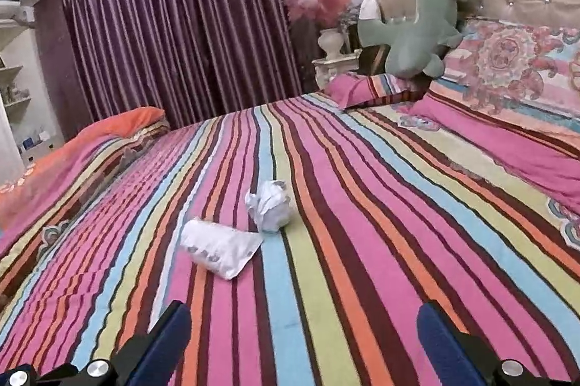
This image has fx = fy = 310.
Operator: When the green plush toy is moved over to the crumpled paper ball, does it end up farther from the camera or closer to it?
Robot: closer
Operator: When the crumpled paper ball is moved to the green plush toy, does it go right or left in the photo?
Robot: right
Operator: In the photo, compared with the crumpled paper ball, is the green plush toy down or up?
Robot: up
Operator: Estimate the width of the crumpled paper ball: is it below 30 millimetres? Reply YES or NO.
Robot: NO
